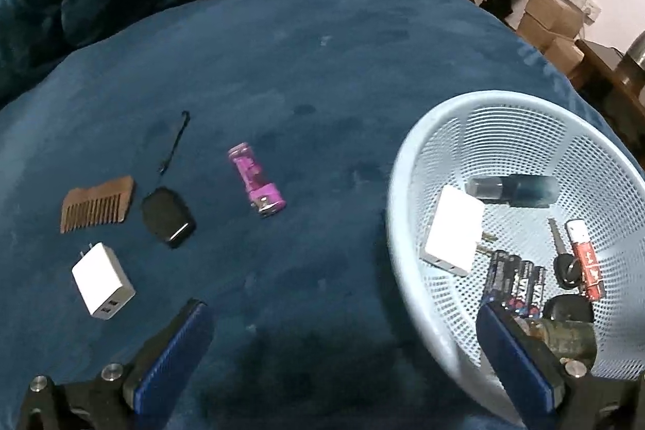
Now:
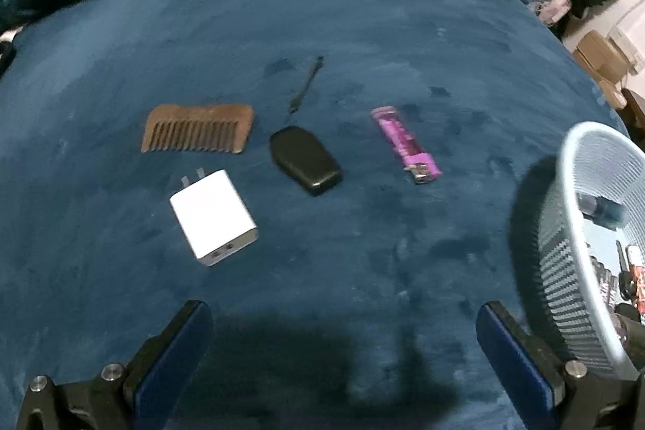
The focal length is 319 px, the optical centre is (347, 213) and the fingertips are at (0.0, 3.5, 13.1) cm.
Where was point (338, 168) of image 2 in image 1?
[191, 219]
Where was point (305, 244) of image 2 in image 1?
[168, 293]
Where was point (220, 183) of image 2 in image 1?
[99, 253]
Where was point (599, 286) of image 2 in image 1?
[509, 284]
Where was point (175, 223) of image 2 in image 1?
[78, 290]
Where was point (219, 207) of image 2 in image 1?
[100, 273]
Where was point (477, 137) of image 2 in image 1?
[339, 149]
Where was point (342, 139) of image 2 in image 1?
[200, 188]
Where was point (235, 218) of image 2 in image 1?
[109, 280]
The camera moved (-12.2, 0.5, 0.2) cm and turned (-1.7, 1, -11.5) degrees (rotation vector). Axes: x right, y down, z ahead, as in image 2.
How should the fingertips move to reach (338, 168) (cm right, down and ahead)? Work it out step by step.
Same point in image 1: (191, 219)
Lens distortion: too large to triangulate
Depth ≈ 22.9 cm
Right of the camera = (x - centre x) × depth / focal length = (338 - 347) × 22.9 / 319 = -0.6 cm
Down from the camera = (y - centre y) × depth / focal length = (168 - 213) × 22.9 / 319 = -3.2 cm
Offset = (right, down, depth) - fingertips = (-0.6, -3.2, 22.9) - (0.0, 3.5, 13.1) = (-0.6, -6.7, 9.8) cm
Between the fingers? no
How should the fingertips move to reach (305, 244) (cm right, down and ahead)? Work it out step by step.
Same point in image 1: (168, 293)
Lens distortion: too large to triangulate
Depth ≈ 20.7 cm
Right of the camera = (x - centre x) × depth / focal length = (305 - 347) × 20.7 / 319 = -2.7 cm
Down from the camera = (y - centre y) × depth / focal length = (244 - 213) × 20.7 / 319 = 2.0 cm
Offset = (right, down, depth) - fingertips = (-2.7, 2.0, 20.7) - (0.0, 3.5, 13.1) = (-2.7, -1.5, 7.6) cm
Between the fingers? no
